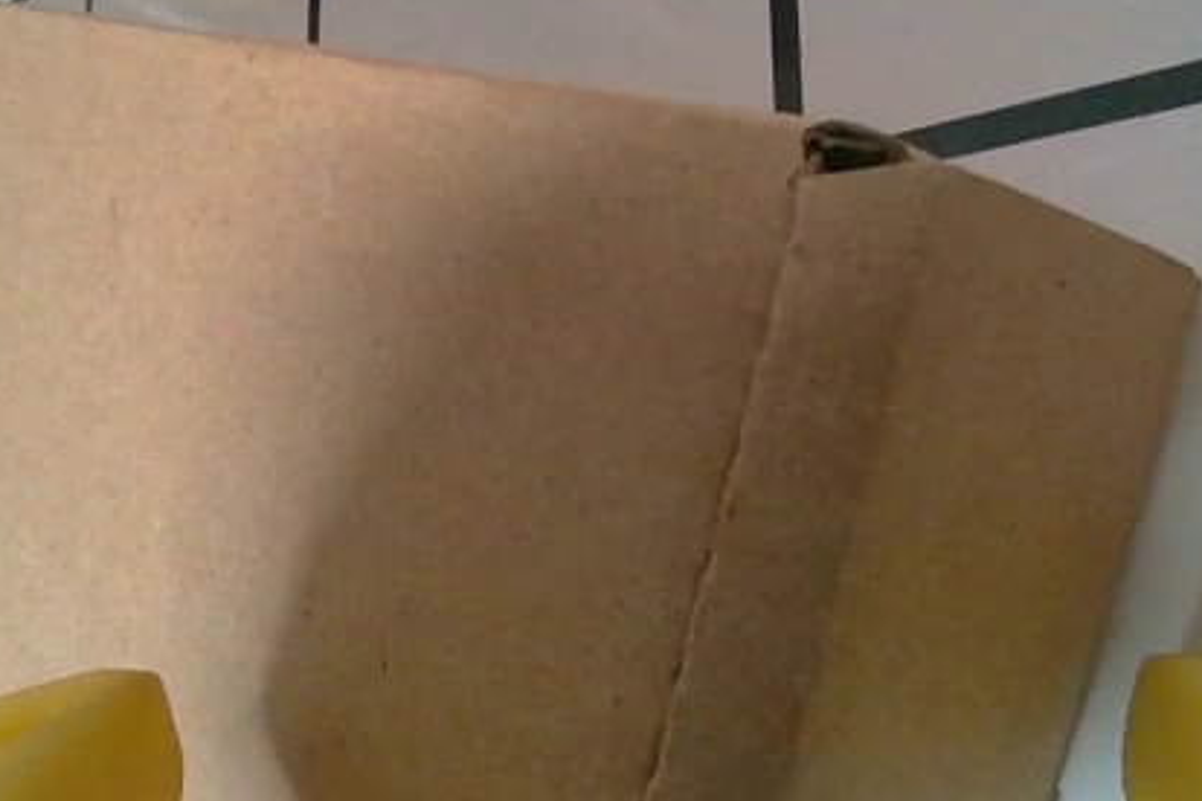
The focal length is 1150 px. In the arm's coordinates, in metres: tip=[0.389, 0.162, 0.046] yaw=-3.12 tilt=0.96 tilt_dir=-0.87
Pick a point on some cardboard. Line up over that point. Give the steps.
Cardboard: at (480, 428)
Spot straight below the gripper: (648, 725)
Offset right in the picture ≈ -0.001 m
Offset up in the picture ≈ 0.023 m
Picture right, in the arm's axes = (cos(yaw), sin(yaw)) = (cos(-3.12), sin(-3.12)) = (-1.000, -0.022)
Picture up, in the arm's axes = (-sin(yaw), cos(yaw)) = (0.022, -1.000)
Move = offset right * picture right + offset up * picture up = -0.001 * (-1.000, -0.022) + 0.023 * (0.022, -1.000) = (0.002, -0.023) m
New position = tip + move = (0.389, 0.162) + (0.002, -0.023) = (0.391, 0.139) m
Length of the move = sqrt(0.002^2 + (-0.023)^2) = 0.023 m
Lined up before the move (within 0.02 m)? 0.023 >= 0.02, so no
